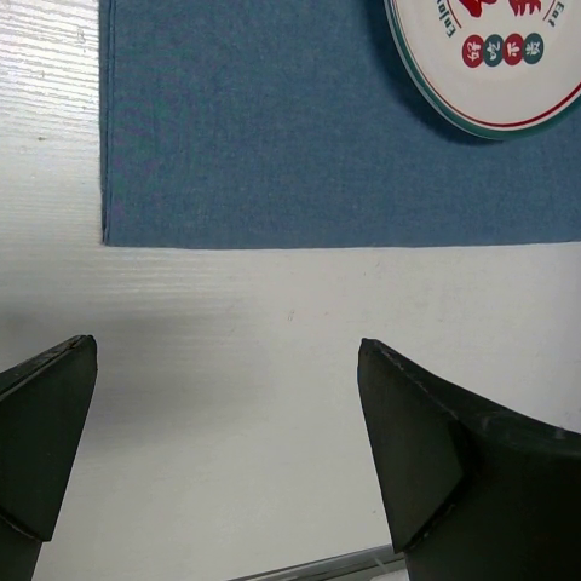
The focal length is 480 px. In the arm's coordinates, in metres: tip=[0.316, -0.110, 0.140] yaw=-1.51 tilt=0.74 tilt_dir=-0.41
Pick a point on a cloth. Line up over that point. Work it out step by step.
Cloth: at (268, 124)
Where the gripper would land: (147, 276)
Gap right in the image: about 0.069 m
Gap up in the image: about 0.081 m
Image right, in the arm's axes = (cos(yaw), sin(yaw)) = (cos(-1.51), sin(-1.51)) = (0.061, -0.998)
Image up, in the arm's axes = (-sin(yaw), cos(yaw)) = (0.998, 0.061)
Move = gap right * image right + gap up * image up = 0.069 * (0.061, -0.998) + 0.081 * (0.998, 0.061) = (0.085, -0.064) m
Goal = tip + move = (0.316, -0.110) + (0.085, -0.064) = (0.401, -0.174) m
Length of the move = sqrt(0.085^2 + (-0.064)^2) = 0.106 m
Lined up before the move (within 0.02 m)? 0.106 >= 0.02, so no
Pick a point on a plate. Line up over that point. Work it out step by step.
Plate: at (501, 65)
Where the gripper would land: (147, 276)
Gap right in the image: about 0.228 m
Gap up in the image: about 0.122 m
Image right, in the arm's axes = (cos(yaw), sin(yaw)) = (cos(-1.51), sin(-1.51)) = (0.061, -0.998)
Image up, in the arm's axes = (-sin(yaw), cos(yaw)) = (0.998, 0.061)
Move = gap right * image right + gap up * image up = 0.228 * (0.061, -0.998) + 0.122 * (0.998, 0.061) = (0.136, -0.220) m
Goal = tip + move = (0.316, -0.110) + (0.136, -0.220) = (0.452, -0.330) m
Length of the move = sqrt(0.136^2 + (-0.220)^2) = 0.259 m
Lined up before the move (within 0.02 m)? 0.259 >= 0.02, so no
